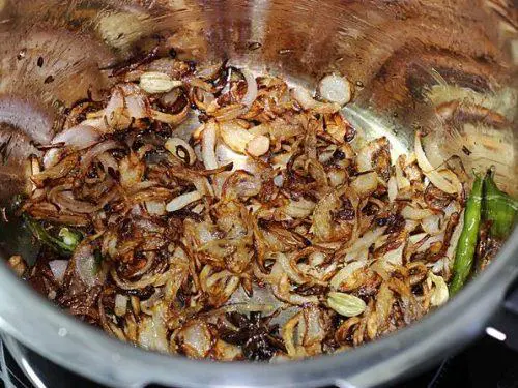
The camera sees the white onion slice at (433, 172) at a depth of 46.3 cm.
In the real world, the longest dimension of the pile of fried onion at (239, 216) is about 16.3 cm.
From one end to the other, the star anise pod at (252, 335) is roughly 2.6 cm.
